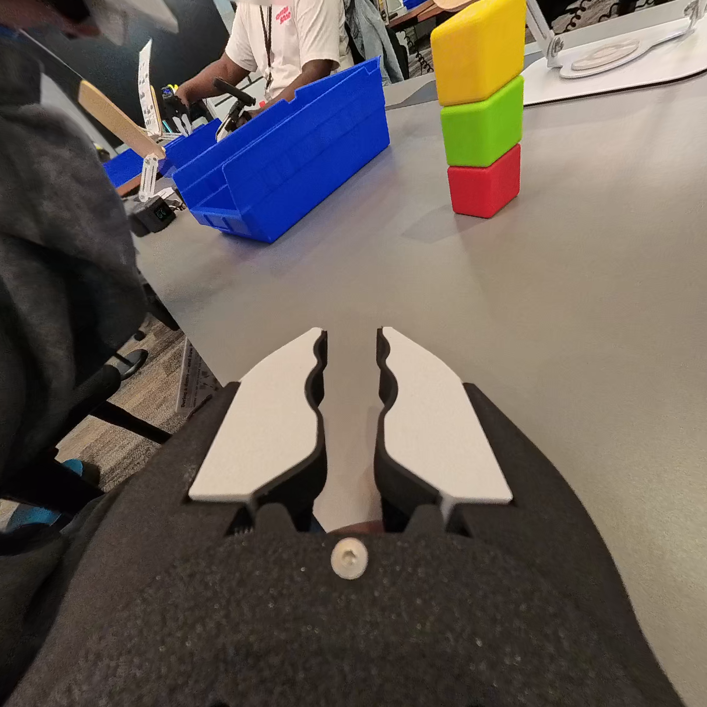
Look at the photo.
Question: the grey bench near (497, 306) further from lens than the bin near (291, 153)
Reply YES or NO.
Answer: NO.

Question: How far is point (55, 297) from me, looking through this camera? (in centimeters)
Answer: 29.4

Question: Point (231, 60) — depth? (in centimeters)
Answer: 133.3

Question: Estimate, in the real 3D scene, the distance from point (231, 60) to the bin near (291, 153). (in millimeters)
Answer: 1516

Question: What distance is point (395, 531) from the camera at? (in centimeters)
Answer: 13.7

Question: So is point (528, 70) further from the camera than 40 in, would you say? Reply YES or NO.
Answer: NO.

